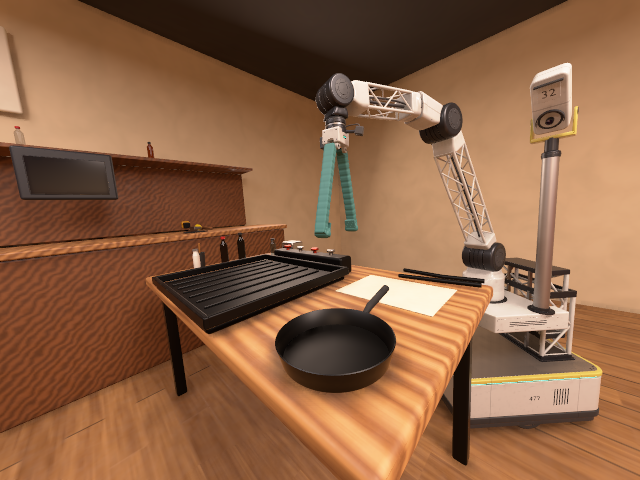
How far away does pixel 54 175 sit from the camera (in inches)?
53.20

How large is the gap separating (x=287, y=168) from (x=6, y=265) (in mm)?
2669

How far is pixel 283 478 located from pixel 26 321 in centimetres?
156.6

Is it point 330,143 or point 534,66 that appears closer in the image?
point 330,143

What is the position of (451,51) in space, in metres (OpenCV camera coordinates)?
(1.522, -2.182, 2.616)

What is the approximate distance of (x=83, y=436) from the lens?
114.2 centimetres

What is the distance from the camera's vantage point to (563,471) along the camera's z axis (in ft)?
2.875

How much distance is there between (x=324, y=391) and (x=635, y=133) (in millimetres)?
3214

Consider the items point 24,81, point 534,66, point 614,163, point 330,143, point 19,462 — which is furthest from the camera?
point 534,66

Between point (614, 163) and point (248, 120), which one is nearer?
point (614, 163)

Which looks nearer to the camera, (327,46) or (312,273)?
(312,273)

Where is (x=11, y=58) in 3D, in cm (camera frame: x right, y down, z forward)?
(-209.3, -123.1, 153.3)

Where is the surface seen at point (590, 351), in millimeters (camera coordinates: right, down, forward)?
(1845, 760, 1541)

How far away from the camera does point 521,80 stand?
7.542 ft

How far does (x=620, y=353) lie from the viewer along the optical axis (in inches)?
59.22

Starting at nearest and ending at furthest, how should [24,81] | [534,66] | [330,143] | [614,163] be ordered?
[330,143] < [24,81] < [614,163] < [534,66]

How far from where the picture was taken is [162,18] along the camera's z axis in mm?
1966

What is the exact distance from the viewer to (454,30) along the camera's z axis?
2.301 m

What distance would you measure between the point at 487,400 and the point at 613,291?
7.293 feet

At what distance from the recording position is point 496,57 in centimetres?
240.7

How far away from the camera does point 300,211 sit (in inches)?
137.32

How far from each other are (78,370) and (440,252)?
11.724ft

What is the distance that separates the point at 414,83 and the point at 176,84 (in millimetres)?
2838
